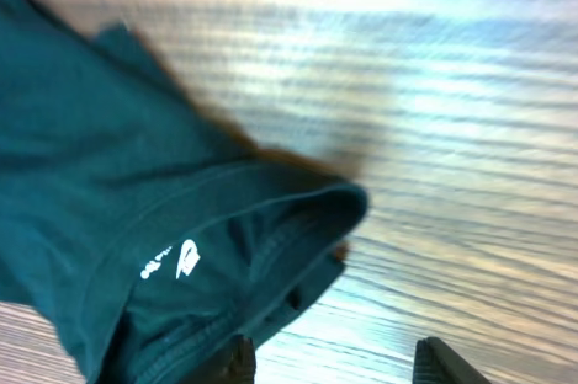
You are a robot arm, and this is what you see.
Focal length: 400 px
Q: With the gripper held still, toward which side of the image should the small white logo at pixel 190,256 be moved to come in line with it?
A: right
Q: If the small white logo at pixel 190,256 marks the destination, how far should the T-shirt at pixel 127,225 travel left/right, up/down and forward/back as the camera sees it?
A: right: 0.034 m, down: 0.015 m, back: 0.004 m
